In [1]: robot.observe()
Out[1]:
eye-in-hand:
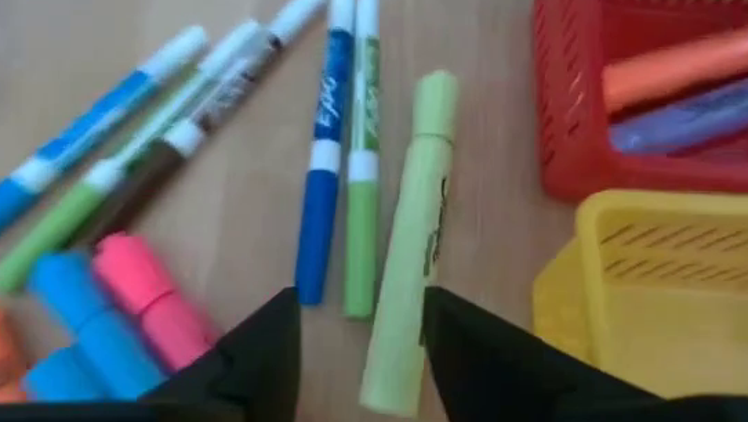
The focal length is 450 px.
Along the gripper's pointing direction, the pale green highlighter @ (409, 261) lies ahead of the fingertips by 3.9 centimeters.
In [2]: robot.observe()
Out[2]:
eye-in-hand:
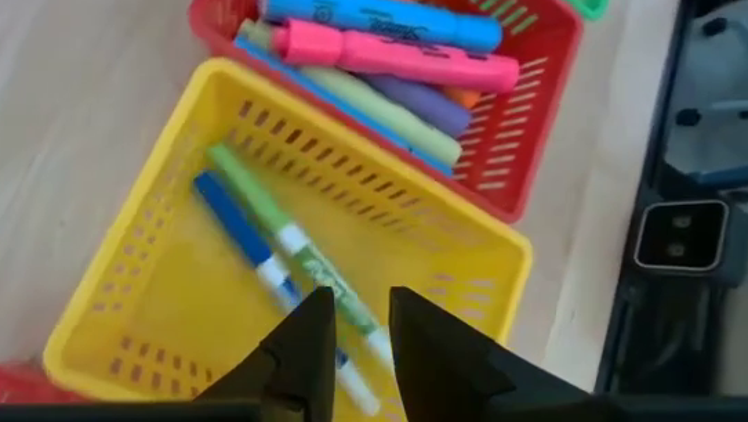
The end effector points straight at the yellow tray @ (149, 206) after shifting 6.6 centimeters left and 1.0 centimeters up.
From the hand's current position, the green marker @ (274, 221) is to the left.
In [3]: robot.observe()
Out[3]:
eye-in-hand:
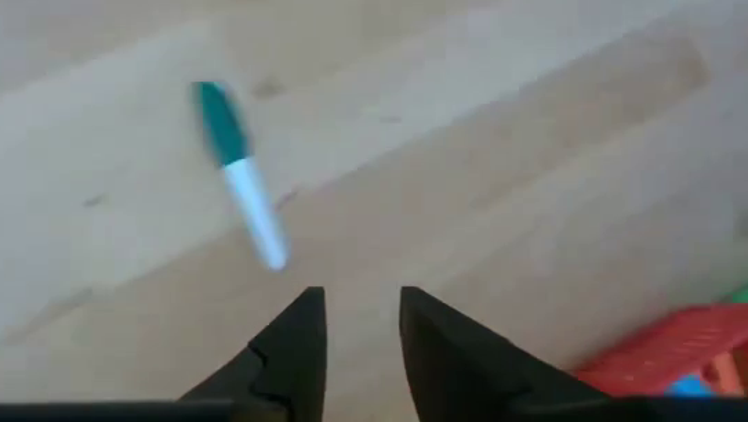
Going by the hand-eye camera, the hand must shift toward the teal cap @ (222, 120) up.
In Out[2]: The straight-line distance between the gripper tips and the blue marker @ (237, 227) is 9.0 centimeters.
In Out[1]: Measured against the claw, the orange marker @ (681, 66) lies right.
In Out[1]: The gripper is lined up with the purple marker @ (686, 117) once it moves 12.3 centimeters right and 3.7 centimeters up.
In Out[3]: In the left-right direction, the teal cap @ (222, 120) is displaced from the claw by 5.6 centimeters left.
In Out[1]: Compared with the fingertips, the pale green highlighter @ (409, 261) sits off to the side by 2.0 centimeters right.
